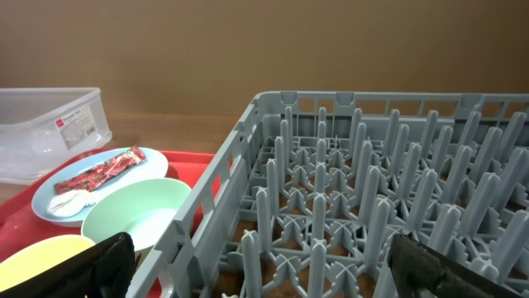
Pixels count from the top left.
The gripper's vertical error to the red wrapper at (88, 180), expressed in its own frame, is 15 cm down.
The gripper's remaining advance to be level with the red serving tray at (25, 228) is 20 cm.
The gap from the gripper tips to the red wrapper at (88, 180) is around 41 cm.
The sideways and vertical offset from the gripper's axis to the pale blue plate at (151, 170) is 18 cm to the left and 14 cm down.
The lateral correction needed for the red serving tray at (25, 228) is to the left.
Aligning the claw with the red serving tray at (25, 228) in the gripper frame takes 31 cm to the left and 17 cm down.
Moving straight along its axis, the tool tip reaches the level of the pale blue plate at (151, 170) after 31 cm.
